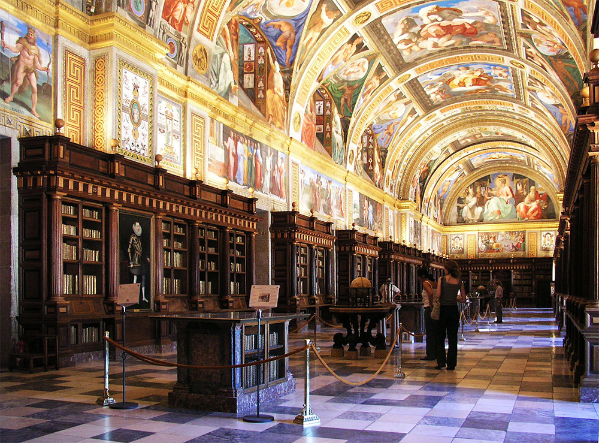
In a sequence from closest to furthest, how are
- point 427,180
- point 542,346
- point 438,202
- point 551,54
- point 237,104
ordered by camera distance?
1. point 542,346
2. point 237,104
3. point 551,54
4. point 427,180
5. point 438,202

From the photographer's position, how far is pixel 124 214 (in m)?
12.0

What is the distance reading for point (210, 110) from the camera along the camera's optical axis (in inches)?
643

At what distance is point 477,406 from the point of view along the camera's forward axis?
23.7 feet

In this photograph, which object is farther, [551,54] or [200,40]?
[551,54]

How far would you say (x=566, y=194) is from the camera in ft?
57.7

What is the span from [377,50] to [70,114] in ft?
47.8

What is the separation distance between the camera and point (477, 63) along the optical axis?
26328 mm

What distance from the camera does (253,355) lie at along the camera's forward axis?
25.2ft

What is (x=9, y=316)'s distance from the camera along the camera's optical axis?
10180mm

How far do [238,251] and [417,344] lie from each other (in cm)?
545

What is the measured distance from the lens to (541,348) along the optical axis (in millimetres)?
14430

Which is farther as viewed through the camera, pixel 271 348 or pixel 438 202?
pixel 438 202

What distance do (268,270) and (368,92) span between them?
1049 cm

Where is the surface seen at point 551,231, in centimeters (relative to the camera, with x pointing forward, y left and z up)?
(4691, -1969, -75)

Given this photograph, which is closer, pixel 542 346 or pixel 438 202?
pixel 542 346

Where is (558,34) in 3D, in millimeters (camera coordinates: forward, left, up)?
(18875, -8131, 5866)

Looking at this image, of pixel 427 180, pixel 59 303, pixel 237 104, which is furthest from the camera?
pixel 427 180

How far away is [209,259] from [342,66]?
36.2ft

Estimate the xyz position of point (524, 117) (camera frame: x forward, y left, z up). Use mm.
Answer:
(33688, -12599, 5805)

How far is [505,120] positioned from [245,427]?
32.5m

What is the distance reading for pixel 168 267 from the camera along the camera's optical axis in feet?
44.3

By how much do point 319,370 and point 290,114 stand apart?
40.4 feet
